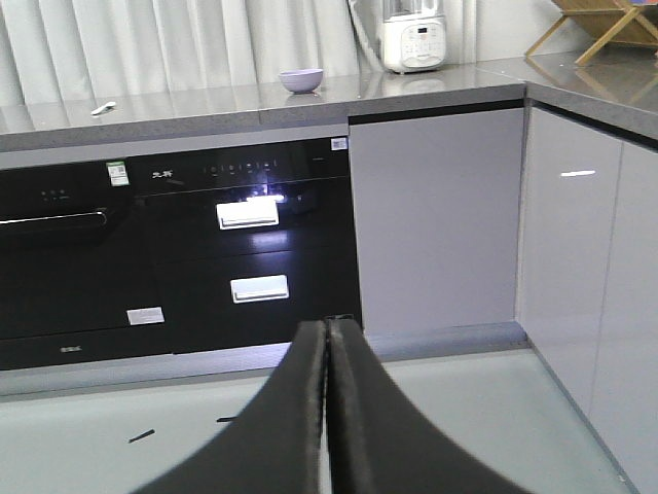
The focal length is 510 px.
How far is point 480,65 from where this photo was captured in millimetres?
1763

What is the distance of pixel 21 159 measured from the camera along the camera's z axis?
1.326m

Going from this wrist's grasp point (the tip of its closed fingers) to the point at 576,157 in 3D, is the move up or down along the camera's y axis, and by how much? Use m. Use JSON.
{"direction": "up", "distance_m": 0.185}

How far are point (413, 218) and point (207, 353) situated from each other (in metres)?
0.757

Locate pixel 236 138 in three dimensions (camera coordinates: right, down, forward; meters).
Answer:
(-0.239, -0.240, 1.330)

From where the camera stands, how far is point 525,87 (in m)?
1.292

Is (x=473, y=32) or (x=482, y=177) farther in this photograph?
(x=473, y=32)

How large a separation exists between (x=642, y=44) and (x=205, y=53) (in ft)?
4.520

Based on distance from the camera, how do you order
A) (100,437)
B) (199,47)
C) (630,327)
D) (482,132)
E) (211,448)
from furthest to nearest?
1. (199,47)
2. (100,437)
3. (482,132)
4. (630,327)
5. (211,448)

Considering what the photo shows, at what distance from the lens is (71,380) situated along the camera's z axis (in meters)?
1.614

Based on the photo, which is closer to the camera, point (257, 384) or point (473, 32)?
point (257, 384)

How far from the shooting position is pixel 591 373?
1127 mm

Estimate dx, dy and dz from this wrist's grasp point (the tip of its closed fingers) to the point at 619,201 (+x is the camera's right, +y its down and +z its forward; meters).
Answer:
(0.532, -0.085, 0.831)

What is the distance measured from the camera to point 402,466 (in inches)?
2.54

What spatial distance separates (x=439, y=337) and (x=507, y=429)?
0.364m

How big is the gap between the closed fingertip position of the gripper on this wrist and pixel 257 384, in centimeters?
155.0

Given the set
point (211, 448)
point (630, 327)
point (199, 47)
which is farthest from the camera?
point (199, 47)

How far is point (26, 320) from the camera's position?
1.504m

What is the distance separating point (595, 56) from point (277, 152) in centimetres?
106.1

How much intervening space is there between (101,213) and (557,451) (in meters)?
1.281

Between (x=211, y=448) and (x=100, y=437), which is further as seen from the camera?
(x=100, y=437)

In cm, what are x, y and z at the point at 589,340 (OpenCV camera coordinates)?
(56.2, 23.6, 111.9)

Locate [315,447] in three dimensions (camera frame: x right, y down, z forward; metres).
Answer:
(-0.002, 0.029, 0.070)

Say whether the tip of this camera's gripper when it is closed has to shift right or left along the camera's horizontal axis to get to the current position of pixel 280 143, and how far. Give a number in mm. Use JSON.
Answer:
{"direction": "left", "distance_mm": 129}

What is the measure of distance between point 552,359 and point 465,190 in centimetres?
48.9

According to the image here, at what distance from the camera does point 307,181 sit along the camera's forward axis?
138.7cm

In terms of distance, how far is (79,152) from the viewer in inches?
52.18
